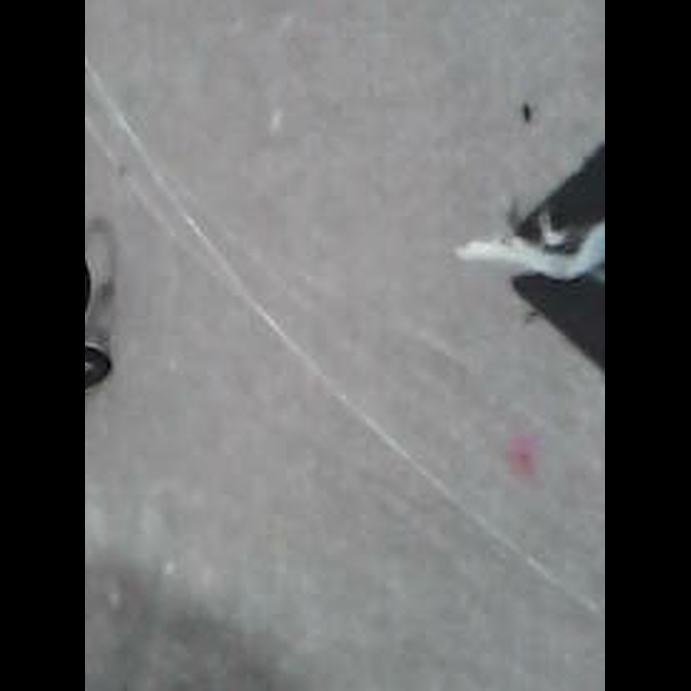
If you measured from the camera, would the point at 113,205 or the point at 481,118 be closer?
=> The point at 481,118
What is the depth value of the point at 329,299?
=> 14.0 inches
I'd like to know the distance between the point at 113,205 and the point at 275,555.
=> 7.2 inches
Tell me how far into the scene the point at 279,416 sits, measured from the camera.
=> 15.0 inches
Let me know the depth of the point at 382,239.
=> 13.1 inches
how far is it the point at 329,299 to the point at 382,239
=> 1.3 inches
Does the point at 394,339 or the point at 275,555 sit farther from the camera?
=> The point at 275,555
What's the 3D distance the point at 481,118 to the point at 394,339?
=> 2.8 inches
